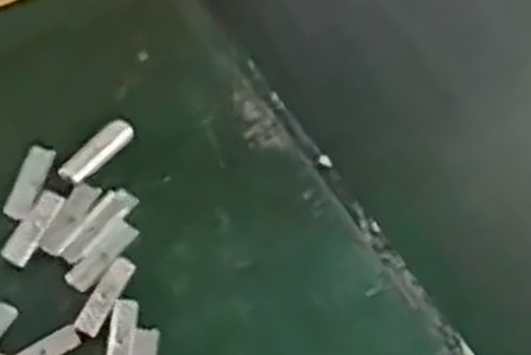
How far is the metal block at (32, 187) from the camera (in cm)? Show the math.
Opposite edges: (44, 146), (12, 220)
True span: about 2.9 cm
Span in pixels = sqrt((44 - 12)^2 + (220 - 146)^2) = 81 px
Focal length: about 920 px
Depth = focal length * true span / span in pixels = 920 * 2.9 / 81 = 32.9 cm
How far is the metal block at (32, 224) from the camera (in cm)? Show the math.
Opposite edges: (55, 192), (10, 264)
True span: about 3.0 cm
Span in pixels = sqrt((55 - 10)^2 + (264 - 192)^2) = 85 px
Depth = focal length * true span / span in pixels = 920 * 3.0 / 85 = 32.5 cm
